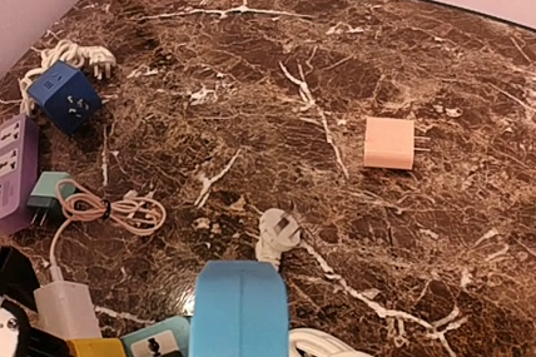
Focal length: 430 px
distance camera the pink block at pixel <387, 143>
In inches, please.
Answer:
The camera is 13.3 in from the pink block at pixel <387, 143>.
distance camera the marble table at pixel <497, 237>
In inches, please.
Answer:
The camera is 11.7 in from the marble table at pixel <497, 237>.
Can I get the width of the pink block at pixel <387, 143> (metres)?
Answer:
Somewhere near 0.043 m.
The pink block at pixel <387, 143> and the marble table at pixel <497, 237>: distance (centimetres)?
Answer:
Roughly 12.0 cm.
